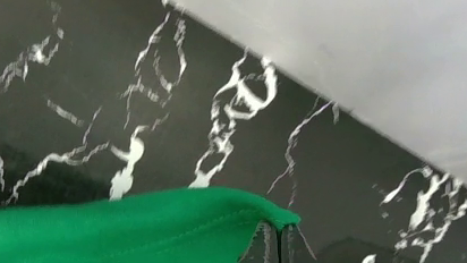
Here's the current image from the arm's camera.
Give me the fingertip distance to the green cloth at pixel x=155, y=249. In cm, please. Format: JSON
Answer:
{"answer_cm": 6.5}
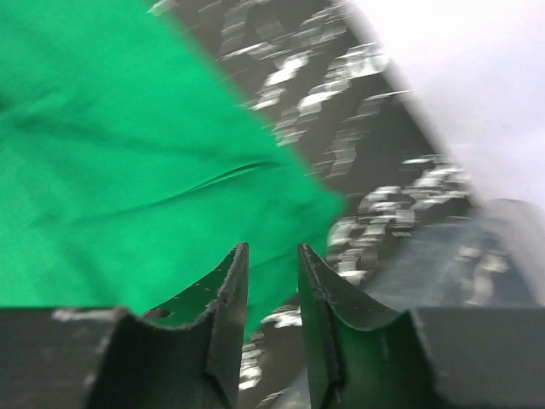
Give me the fingertip distance to the green cloth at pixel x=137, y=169. In cm, please. Format: JSON
Answer:
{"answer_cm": 13.8}
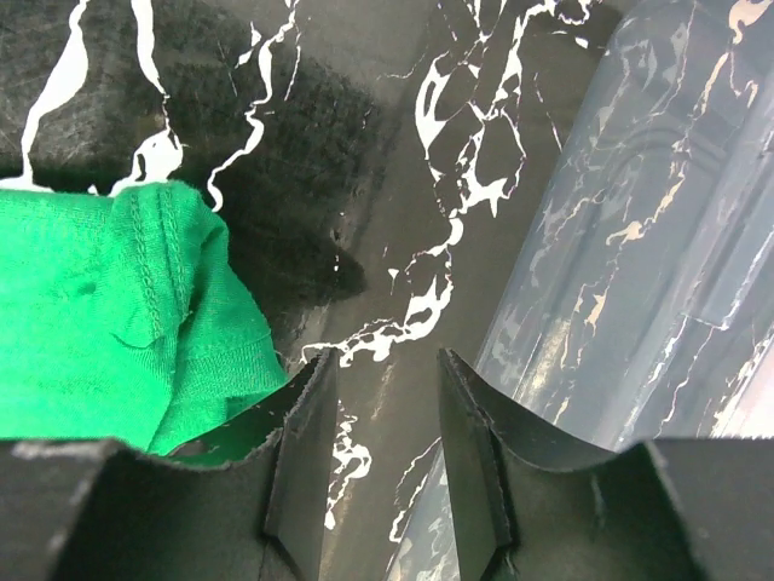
Give me the fingertip distance to the green cloth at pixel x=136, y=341. In cm, please. Format: JSON
Answer:
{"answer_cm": 7.0}
